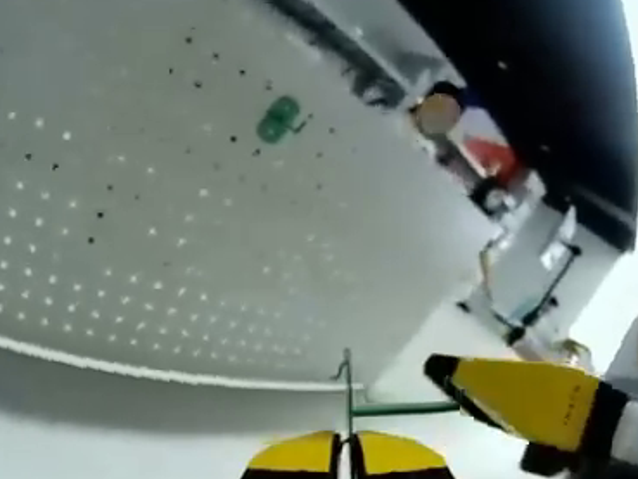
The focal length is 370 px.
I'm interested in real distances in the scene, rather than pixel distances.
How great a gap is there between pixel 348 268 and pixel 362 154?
0.475ft

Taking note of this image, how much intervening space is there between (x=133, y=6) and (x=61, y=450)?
36.2 cm

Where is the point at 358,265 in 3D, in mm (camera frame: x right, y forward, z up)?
(49, 448, -32)

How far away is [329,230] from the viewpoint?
39.7cm

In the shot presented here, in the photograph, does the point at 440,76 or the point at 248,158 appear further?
the point at 440,76

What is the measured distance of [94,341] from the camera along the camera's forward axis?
1.056 feet

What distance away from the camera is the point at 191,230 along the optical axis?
31.9 cm

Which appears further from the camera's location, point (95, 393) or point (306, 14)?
point (306, 14)

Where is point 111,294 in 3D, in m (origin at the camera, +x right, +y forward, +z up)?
(-0.199, 0.309, -0.050)

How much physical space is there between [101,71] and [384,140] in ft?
0.897

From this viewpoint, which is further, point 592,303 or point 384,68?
point 592,303

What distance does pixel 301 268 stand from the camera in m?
0.406

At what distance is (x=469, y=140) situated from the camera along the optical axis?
3906 mm

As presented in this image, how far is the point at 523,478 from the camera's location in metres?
0.585

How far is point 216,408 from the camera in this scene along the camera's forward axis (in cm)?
39.9

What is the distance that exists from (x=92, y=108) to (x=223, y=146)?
0.115 meters

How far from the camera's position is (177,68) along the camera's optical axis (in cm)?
24.2

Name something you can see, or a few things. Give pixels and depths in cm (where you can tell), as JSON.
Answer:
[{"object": "white perforated panel", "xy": [128, 199], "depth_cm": 27.6}, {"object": "thin metal mounting plate", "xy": [350, 389]}, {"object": "slim green rod", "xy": [401, 408]}]
